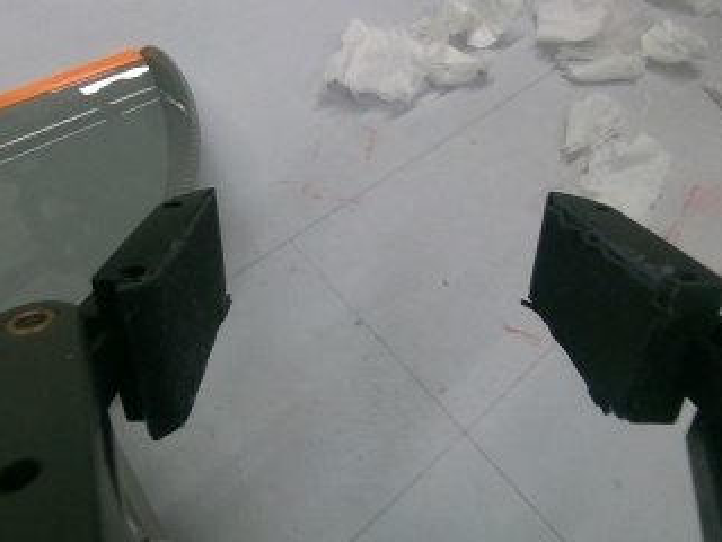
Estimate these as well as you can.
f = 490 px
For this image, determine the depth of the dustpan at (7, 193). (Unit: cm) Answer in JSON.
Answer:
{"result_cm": 19.0}
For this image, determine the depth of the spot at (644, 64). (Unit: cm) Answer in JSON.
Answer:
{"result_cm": 24.5}
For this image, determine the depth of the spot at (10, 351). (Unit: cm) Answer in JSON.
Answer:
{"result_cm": 6.7}
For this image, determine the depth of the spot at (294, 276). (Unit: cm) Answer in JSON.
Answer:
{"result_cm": 18.0}
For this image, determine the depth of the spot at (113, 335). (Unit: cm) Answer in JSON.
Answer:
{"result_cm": 7.7}
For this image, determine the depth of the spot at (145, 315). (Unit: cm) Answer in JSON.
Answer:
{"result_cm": 7.5}
